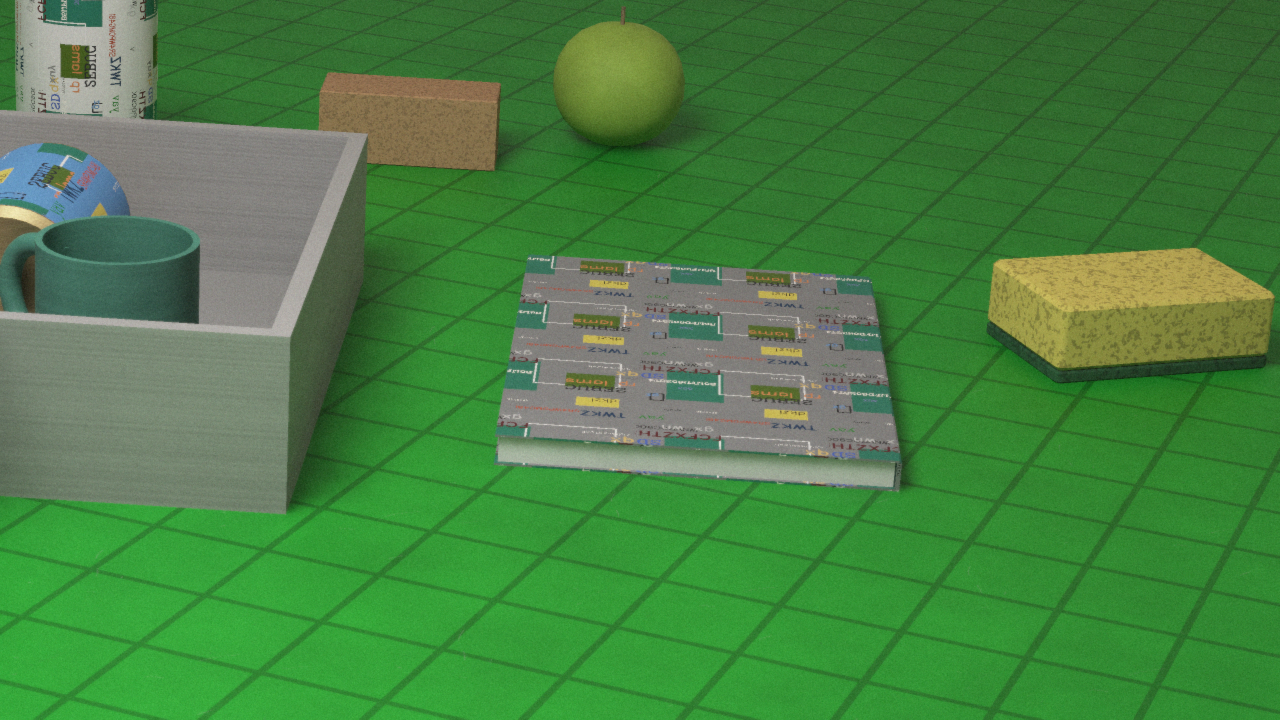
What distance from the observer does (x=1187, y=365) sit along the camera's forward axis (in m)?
1.429

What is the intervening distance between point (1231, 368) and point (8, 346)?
1.931ft

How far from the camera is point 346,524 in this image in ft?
3.931

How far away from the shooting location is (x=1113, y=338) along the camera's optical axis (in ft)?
4.623

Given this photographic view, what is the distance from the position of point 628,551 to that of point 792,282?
32.3 cm

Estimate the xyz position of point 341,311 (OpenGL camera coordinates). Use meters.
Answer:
(-0.137, 0.022, -1.384)

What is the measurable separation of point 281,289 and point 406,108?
0.787 feet

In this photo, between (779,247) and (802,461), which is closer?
(802,461)

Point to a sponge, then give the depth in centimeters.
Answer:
(1129, 314), 140.8 centimeters

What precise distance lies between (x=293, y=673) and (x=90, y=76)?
586 mm

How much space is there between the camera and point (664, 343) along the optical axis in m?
1.385

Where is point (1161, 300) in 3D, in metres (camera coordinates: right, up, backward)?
(0.244, 0.028, -1.414)

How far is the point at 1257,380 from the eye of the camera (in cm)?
143.0

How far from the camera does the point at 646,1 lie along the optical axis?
2.102 metres

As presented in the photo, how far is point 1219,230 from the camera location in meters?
1.661

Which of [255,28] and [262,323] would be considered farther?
[255,28]

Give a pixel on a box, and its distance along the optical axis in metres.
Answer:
[416, 119], 1.670 metres

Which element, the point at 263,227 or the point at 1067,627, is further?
the point at 263,227

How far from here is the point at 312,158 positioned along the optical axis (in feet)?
4.782
